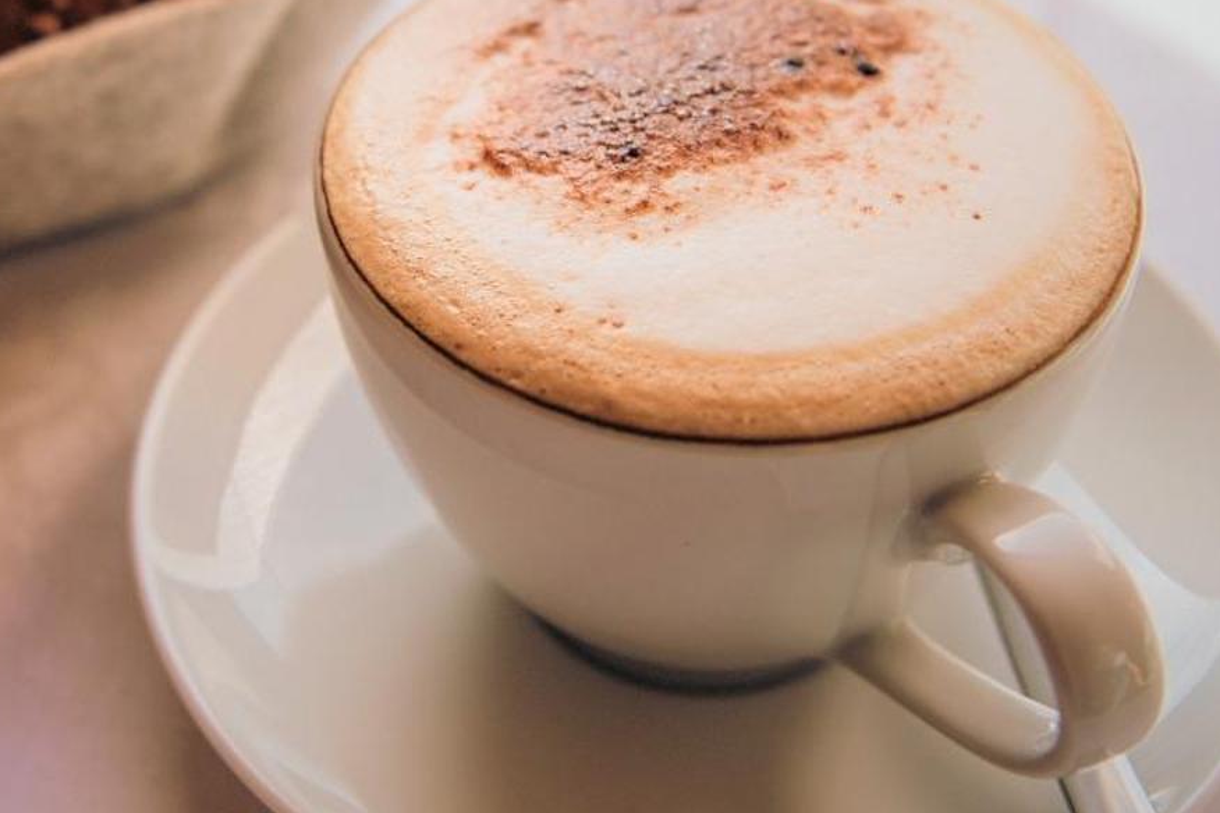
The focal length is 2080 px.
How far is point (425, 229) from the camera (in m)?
0.259
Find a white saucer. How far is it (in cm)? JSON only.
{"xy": [635, 769], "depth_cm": 26.8}
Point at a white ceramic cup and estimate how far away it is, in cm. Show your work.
Position in the image: (783, 540)
Opposite edges: (382, 423), (1159, 641)
Apparent size = sqrt((1159 - 382)^2 + (641 - 423)^2) = 807 px
Actual size ≈ 9.5 cm
Distance = focal length * actual size / apparent size = 2080 * 9.5 / 807 = 24.5 cm
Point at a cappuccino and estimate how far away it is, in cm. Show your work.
Position in the image: (733, 184)
Opposite edges: (321, 156), (1139, 212)
Apparent size = sqrt((1139 - 321)^2 + (212 - 156)^2) = 820 px
Actual size ≈ 10.3 cm
Distance = focal length * actual size / apparent size = 2080 * 10.3 / 820 = 26.1 cm
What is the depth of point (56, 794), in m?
0.287
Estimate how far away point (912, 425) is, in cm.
23.2
